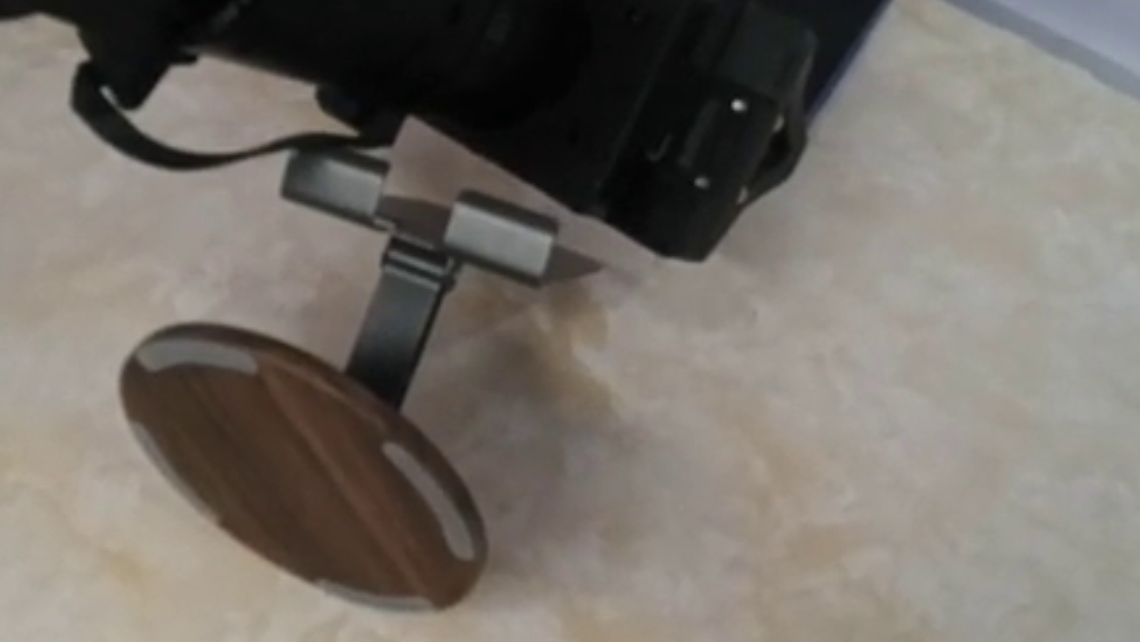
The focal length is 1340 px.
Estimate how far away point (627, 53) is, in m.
0.323
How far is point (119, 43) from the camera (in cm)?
23.8
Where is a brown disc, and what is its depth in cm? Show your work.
Position in the image: (281, 449)
Edges: (134, 352), (474, 579)
Apparent span = sqrt((474 - 134)^2 + (579 - 352)^2) = 409 px
Physical span: about 9.0 cm
Depth = focal length * physical span / apparent span = 1340 * 9.0 / 409 = 29.5 cm
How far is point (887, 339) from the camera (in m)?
0.373
